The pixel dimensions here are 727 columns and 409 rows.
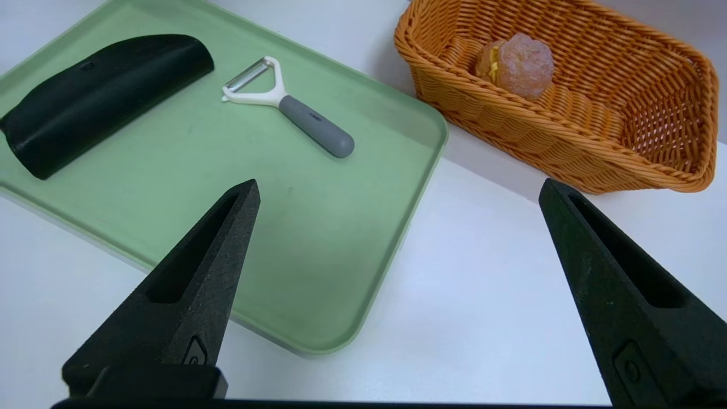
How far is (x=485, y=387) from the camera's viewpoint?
0.282m

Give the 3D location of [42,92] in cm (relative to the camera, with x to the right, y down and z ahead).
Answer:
(-26.5, -9.3, 29.8)

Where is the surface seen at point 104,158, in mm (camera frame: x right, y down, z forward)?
(-227, -42, 317)

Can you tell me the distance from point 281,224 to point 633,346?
0.890 ft

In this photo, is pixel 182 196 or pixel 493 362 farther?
pixel 182 196

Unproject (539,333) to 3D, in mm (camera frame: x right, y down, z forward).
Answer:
(145, 105, 307)

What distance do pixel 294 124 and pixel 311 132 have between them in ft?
0.087

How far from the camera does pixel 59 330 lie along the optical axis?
0.258 m

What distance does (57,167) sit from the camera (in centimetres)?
29.9

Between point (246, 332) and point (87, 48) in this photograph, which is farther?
point (87, 48)

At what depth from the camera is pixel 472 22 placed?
43.0 cm

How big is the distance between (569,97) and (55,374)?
0.535m

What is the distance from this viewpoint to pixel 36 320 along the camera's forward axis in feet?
0.849

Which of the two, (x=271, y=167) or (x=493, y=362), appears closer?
(x=493, y=362)

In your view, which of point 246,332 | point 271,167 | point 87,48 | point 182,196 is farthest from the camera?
point 87,48

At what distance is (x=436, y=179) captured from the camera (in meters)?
0.362

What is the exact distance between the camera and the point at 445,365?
28.5cm

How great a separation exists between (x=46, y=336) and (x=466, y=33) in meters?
0.490

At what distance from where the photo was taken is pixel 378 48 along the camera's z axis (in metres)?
0.429

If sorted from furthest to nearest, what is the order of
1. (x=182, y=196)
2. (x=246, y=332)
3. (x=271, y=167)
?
(x=271, y=167), (x=182, y=196), (x=246, y=332)

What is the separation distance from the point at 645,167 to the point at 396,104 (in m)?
0.228

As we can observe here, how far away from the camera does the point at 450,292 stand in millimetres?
312

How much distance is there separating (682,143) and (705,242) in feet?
0.386
